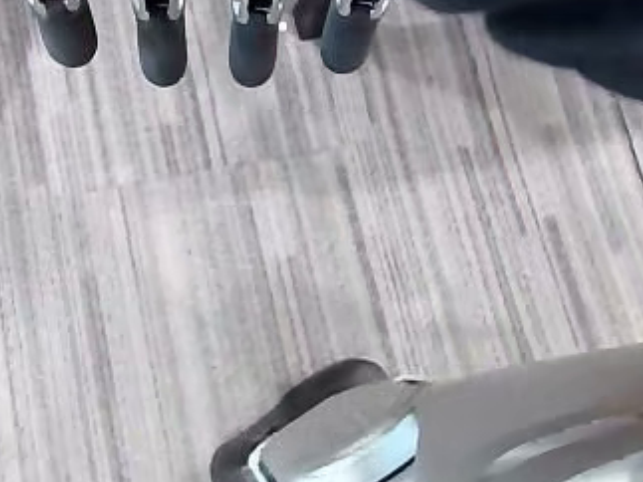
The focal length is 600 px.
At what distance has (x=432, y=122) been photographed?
2.105 feet

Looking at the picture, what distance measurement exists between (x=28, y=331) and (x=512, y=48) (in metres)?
0.533

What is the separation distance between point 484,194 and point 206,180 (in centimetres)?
28.1

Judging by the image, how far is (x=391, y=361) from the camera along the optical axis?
0.589 metres

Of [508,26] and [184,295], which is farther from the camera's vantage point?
[184,295]

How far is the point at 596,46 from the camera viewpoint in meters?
0.086

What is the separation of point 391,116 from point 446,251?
148mm

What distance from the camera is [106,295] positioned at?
0.543m

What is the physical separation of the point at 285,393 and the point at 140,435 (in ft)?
0.453

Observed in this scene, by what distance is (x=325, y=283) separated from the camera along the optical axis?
1.932 ft

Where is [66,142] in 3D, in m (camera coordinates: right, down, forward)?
(-0.247, -0.096, 0.552)

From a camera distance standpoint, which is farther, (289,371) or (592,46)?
(289,371)

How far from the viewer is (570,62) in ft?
0.301

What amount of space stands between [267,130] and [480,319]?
27.7 cm

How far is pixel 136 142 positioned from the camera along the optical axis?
1.863 feet

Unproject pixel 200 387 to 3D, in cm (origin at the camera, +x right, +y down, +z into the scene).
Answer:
(-11.3, 13.5, 55.0)

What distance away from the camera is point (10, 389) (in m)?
0.513

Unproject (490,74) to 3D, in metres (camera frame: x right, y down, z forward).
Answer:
(0.174, -0.176, 0.666)

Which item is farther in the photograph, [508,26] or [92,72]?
[92,72]

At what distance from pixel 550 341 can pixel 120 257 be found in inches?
16.51

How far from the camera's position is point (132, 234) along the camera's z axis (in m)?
0.555
